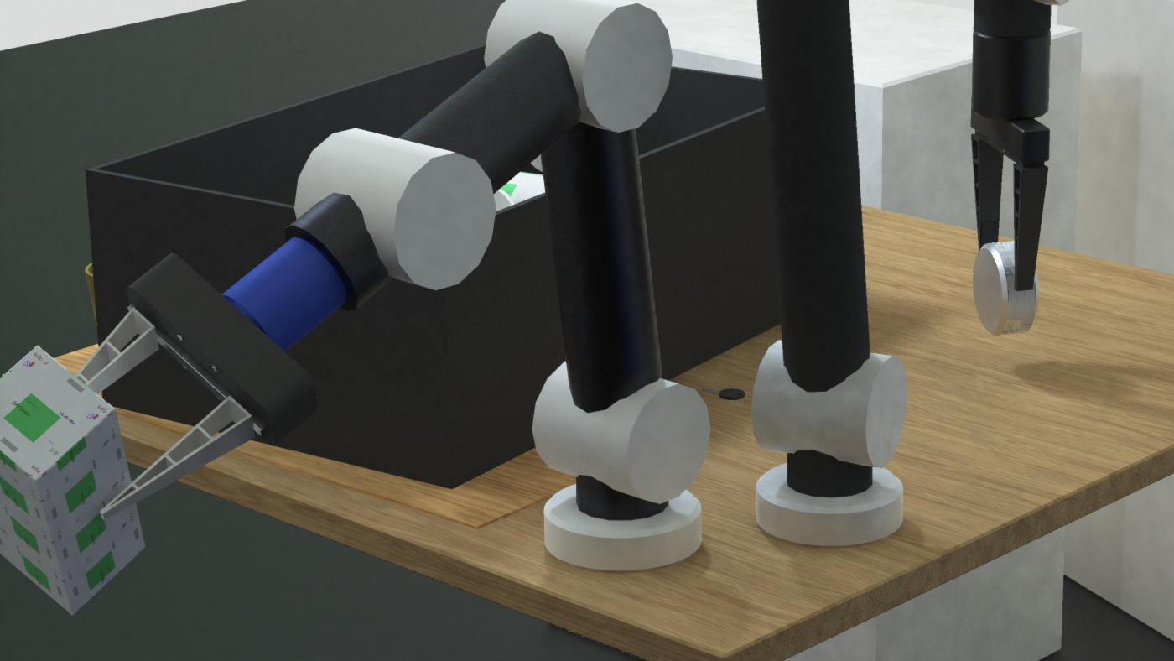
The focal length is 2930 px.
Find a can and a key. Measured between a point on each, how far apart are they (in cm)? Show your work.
Can: at (1001, 293), depth: about 264.8 cm
Key: at (727, 393), depth: about 265.3 cm
Difference across the image: about 26.4 cm
Depth difference = 265.3 - 264.8 = 0.5 cm
Straight-line distance = sqrt(difference across the image^2 + depth difference^2) = sqrt(26.4^2 + 0.5^2) = 26.4 cm
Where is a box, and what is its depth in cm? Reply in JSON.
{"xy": [62, 482], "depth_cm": 183.1}
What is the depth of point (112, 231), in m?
2.592
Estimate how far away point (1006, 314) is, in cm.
265.1
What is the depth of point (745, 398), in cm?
264.8
